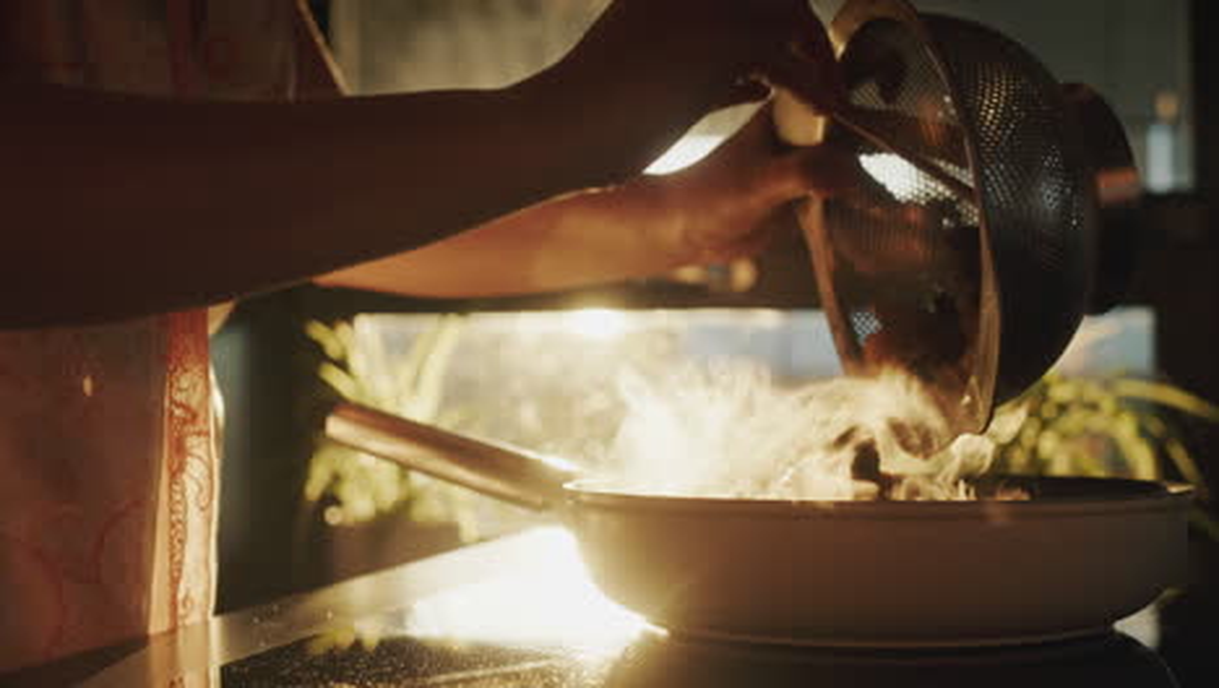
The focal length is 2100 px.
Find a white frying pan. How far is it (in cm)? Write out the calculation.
Pixel: (834, 553)
Endpoints: (326, 428), (1162, 585)
Apparent size = √((1162 − 326)² + (585 − 428)²) = 851 px
True size ≈ 37.6 cm
Depth = focal length × true size ÷ apparent size = 2100 × 37.6 ÷ 851 = 92.8 cm
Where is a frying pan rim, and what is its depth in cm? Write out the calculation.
Pixel: (897, 509)
Endpoints: (569, 504), (1189, 499)
Apparent size = √((1189 − 569)² + (504 − 499)²) = 620 px
True size ≈ 28.3 cm
Depth = focal length × true size ÷ apparent size = 2100 × 28.3 ÷ 620 = 95.9 cm
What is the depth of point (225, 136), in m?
0.86
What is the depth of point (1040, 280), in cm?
99.0
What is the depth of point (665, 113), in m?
0.91
